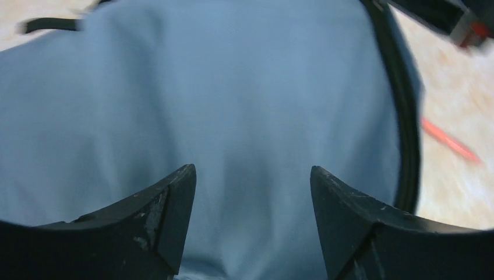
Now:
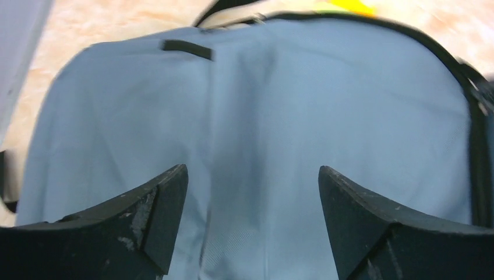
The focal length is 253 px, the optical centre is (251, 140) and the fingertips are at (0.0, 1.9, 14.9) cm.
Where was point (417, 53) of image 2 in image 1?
out of view
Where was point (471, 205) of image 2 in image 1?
[396, 114]
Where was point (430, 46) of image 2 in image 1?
out of view
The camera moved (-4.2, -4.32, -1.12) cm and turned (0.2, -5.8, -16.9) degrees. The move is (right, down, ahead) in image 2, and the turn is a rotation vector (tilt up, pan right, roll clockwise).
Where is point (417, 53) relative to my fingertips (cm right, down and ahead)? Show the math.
Match in image 1: out of view, so can't triangulate
Depth ≈ 22.4 cm
Right of the camera ≈ 15.0 cm
Down from the camera ≈ -7.8 cm
From the fingertips = (right, down, depth) - fingertips = (15.0, -7.8, 22.4) - (0.0, 1.9, 14.9) = (15.0, -9.7, 7.5) cm
Between the fingers? no
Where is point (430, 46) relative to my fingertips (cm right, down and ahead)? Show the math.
Match in image 1: out of view, so can't triangulate
Depth ≈ 22.2 cm
Right of the camera ≈ 16.0 cm
Down from the camera ≈ -8.3 cm
From the fingertips = (right, down, depth) - fingertips = (16.0, -8.3, 22.2) - (0.0, 1.9, 14.9) = (16.0, -10.2, 7.3) cm
Between the fingers? no
